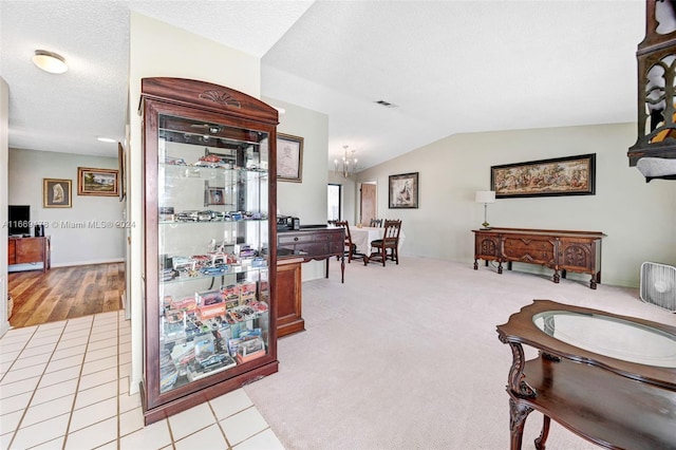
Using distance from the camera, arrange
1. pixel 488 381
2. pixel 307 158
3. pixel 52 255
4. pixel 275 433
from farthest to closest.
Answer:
pixel 52 255 > pixel 307 158 > pixel 488 381 > pixel 275 433

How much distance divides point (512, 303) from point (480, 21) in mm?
2993

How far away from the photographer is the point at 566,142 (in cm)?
462

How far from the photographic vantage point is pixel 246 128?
5.82 feet

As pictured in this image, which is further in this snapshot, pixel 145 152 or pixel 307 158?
pixel 307 158

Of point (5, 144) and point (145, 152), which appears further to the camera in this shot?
point (5, 144)

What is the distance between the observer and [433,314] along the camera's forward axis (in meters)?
2.98

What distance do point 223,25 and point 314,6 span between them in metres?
0.90

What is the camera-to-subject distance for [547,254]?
4.36 m

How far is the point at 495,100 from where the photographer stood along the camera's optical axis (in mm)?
3938

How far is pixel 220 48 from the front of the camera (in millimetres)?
1892

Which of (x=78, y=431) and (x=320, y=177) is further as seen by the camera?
(x=320, y=177)

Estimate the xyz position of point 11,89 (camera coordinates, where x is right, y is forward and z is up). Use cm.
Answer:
(-317, 268, 131)

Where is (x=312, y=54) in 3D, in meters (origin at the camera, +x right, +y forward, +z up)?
(-0.27, 2.90, 1.79)

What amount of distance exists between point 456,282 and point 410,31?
135 inches

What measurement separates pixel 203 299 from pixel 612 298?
15.6 ft

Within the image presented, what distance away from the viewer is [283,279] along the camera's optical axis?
2512mm

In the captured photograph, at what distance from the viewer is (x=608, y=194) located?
4.24 m

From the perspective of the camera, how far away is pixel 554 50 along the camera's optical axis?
266cm

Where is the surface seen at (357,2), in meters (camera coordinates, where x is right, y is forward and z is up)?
(0.16, 2.21, 1.78)

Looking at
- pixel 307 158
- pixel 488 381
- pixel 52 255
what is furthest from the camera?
pixel 52 255

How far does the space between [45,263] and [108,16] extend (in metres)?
5.62

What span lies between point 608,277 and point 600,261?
10.9 inches
